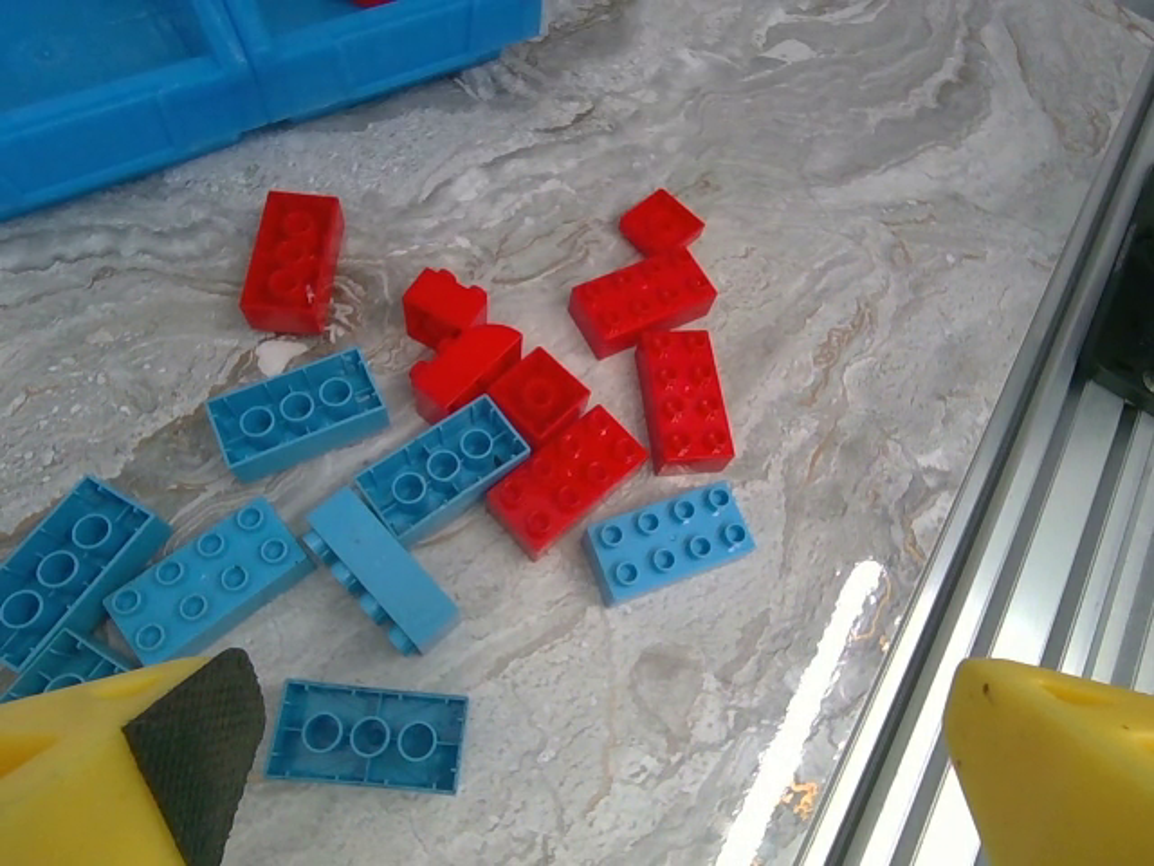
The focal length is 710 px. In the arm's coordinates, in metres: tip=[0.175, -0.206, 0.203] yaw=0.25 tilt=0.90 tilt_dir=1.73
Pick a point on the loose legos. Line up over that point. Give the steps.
Loose legos: at (523, 433)
Spot straight below the gripper: (537, 747)
Error right in the picture ~ -0.010 m
Error up in the picture ~ 0.119 m
Picture right, in the arm's axes = (cos(yaw), sin(yaw)) = (cos(0.25), sin(0.25)) = (0.969, 0.247)
Picture up, in the arm's axes = (-sin(yaw), cos(yaw)) = (-0.247, 0.969)
Move = error right * picture right + error up * picture up = -0.010 * (0.969, 0.247) + 0.119 * (-0.247, 0.969) = (-0.039, 0.113) m
Goal = tip + move = (0.175, -0.206) + (-0.039, 0.113) = (0.136, -0.093) m
Distance to move = sqrt((-0.039)**2 + 0.113**2) = 0.120 m
Lined up before the move (within 0.02 m)? 0.120 >= 0.02, so no
